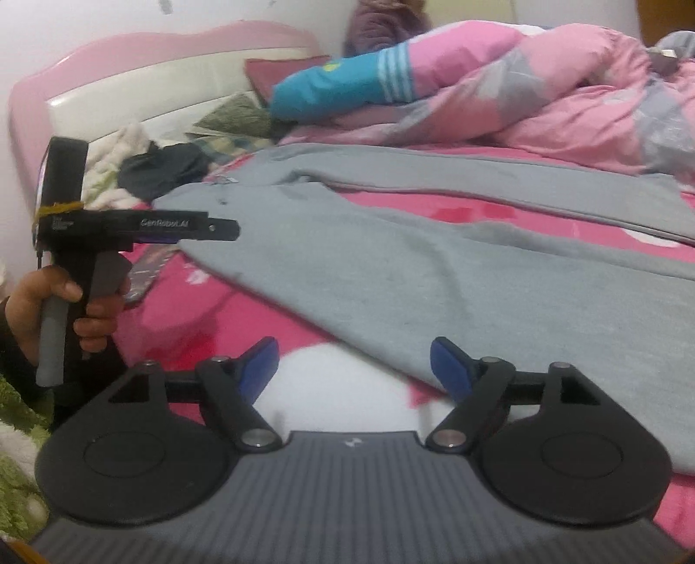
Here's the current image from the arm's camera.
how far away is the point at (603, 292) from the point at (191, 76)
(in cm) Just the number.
130.3
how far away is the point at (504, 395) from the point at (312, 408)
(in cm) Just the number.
13.8
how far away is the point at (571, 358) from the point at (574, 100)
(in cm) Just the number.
67.1
